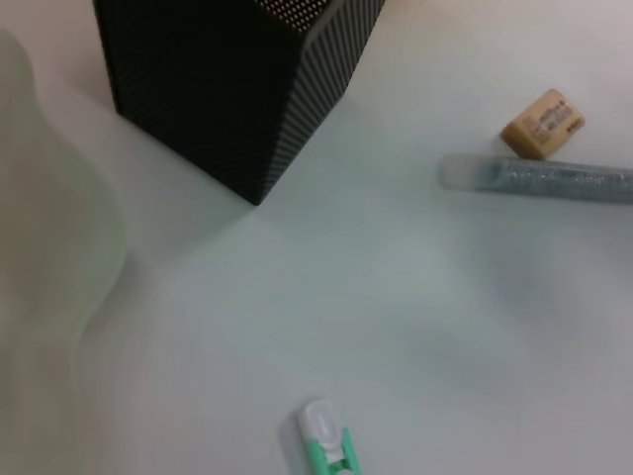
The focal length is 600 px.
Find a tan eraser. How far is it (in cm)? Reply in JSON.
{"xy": [543, 123], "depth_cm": 27.9}
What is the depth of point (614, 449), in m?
0.243
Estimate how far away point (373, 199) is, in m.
0.261
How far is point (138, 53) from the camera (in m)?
0.201
